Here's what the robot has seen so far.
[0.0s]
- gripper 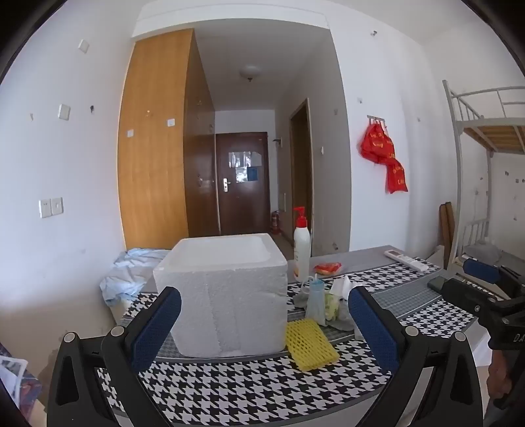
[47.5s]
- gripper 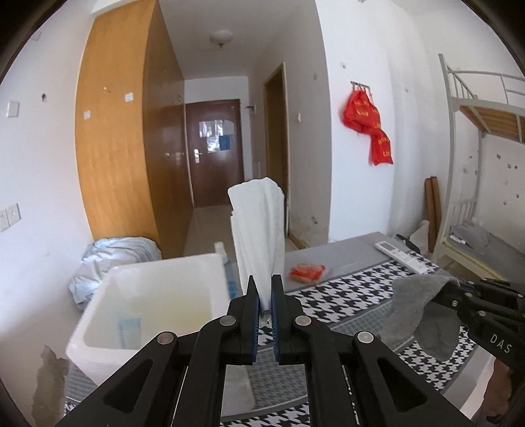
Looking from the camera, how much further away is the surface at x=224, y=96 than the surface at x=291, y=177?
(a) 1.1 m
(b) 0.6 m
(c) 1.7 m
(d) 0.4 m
(a)

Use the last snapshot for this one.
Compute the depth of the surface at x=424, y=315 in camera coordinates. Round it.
0.1 m

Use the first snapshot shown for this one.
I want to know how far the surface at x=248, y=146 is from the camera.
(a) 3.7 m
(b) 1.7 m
(a)

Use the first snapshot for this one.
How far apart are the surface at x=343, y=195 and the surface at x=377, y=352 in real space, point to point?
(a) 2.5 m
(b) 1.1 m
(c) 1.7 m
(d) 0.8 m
(c)

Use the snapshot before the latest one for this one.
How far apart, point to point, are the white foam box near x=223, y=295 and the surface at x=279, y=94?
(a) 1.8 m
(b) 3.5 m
(b)

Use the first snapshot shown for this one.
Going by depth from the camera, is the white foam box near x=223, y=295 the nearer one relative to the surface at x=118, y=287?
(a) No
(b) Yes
(b)

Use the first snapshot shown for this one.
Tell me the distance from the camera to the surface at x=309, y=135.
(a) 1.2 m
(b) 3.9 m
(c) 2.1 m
(c)

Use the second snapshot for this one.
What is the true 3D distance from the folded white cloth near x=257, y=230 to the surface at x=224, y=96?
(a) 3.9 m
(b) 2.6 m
(a)

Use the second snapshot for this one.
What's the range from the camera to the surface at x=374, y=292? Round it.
0.4 m

